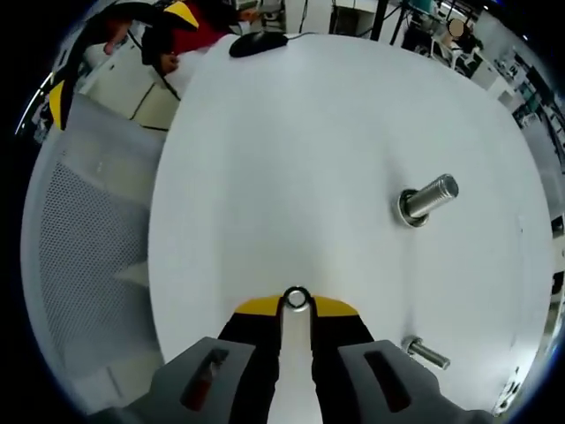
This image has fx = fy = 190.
Prompt: Find the depth of the spot at (365, 154).
a) 0.068 metres
b) 0.169 metres
c) 0.266 metres
d) 0.107 metres
Response: b) 0.169 metres

Prompt: What's the z-distance of the spot at (409, 176) from the camera?
a) 0.245 metres
b) 0.564 metres
c) 0.372 metres
d) 0.161 metres
Response: d) 0.161 metres

Prompt: What's the distance from my viewpoint to the spot at (365, 266)?
a) 0.580 metres
b) 0.142 metres
c) 0.363 metres
d) 0.227 metres
Response: b) 0.142 metres

Prompt: Is the spot at (329, 168) less than 0.07 metres away from where the picture was taken?
a) Yes
b) No
Response: b) No

